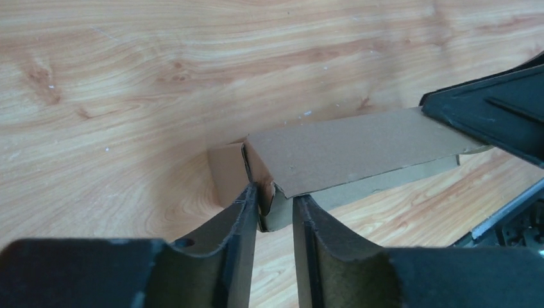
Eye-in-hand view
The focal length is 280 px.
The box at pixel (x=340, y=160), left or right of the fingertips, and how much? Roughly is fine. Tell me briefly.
It comes to 4 centimetres to the right.

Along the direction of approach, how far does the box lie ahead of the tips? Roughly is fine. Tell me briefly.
Approx. 1 centimetre.

